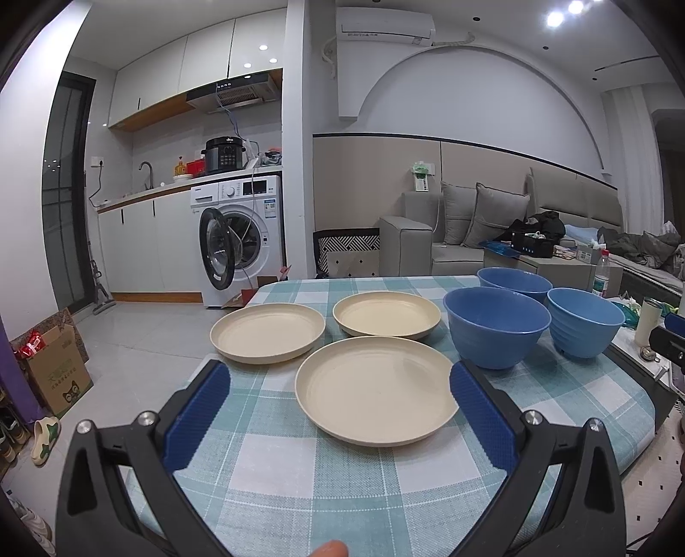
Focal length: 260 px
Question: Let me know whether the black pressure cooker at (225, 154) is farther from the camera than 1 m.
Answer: Yep.

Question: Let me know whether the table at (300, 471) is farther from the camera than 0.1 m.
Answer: Yep.

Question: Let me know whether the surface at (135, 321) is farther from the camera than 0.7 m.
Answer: Yep.

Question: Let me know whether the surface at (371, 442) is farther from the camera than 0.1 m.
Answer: Yep.

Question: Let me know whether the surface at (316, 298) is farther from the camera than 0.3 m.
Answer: Yep.

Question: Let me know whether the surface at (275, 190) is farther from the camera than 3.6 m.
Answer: Nope.

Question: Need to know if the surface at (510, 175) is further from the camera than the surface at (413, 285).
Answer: Yep.

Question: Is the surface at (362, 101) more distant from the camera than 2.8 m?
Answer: Nope.

